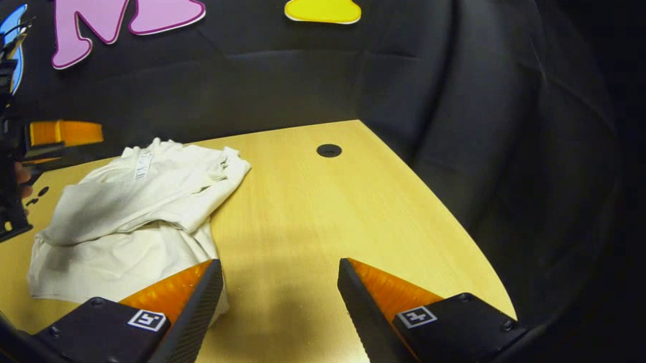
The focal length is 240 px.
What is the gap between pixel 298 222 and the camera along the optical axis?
33.9cm

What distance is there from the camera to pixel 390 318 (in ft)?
0.27

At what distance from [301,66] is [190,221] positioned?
1.364 feet

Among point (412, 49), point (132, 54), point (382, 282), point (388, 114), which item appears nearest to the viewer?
point (382, 282)

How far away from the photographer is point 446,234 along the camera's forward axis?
1.004 ft

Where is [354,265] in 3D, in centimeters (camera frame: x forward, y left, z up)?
(14.0, -2.3, -6.1)

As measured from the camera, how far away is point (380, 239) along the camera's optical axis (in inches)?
12.26

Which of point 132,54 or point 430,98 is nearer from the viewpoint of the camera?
point 132,54

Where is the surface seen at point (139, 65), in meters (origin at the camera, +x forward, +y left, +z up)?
(0.298, 0.358, 0.268)

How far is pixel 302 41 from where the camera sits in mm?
395

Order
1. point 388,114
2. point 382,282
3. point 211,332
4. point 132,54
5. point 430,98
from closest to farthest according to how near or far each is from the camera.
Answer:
1. point 382,282
2. point 211,332
3. point 132,54
4. point 430,98
5. point 388,114

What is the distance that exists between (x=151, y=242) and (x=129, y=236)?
51mm

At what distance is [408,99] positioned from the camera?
556 mm

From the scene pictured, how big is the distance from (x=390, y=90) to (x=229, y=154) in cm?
44.8

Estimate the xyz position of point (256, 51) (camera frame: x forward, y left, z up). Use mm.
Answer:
(383, 121, 299)

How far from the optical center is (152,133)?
45.7 centimetres

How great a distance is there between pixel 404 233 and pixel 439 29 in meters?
0.55

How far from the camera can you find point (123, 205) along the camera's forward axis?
0.31m

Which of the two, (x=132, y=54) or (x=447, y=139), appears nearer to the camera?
(x=132, y=54)

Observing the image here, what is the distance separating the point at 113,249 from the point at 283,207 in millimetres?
299

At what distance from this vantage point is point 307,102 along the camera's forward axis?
0.53 metres

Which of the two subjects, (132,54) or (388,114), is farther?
(388,114)
